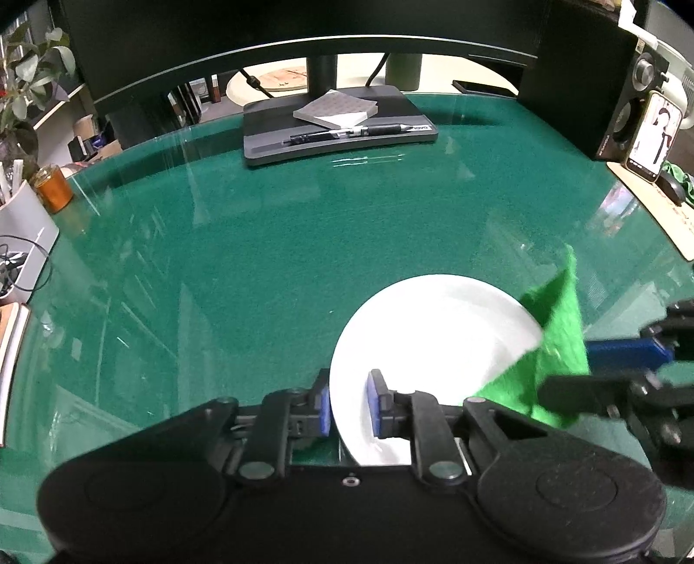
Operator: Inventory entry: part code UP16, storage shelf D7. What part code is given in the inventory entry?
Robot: The part code is UP16.
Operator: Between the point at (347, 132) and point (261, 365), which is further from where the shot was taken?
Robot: the point at (347, 132)
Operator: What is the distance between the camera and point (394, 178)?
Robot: 12.2 inches
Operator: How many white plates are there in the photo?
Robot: There is one white plate.
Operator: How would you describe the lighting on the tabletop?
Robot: Bright, with some glossy reflections
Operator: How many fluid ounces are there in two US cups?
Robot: There are 16 US fluid ounces in two US cups.
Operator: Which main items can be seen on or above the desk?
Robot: Plate, green cloth, monitor stand, pen, speaker, phone, plant, robot grippers
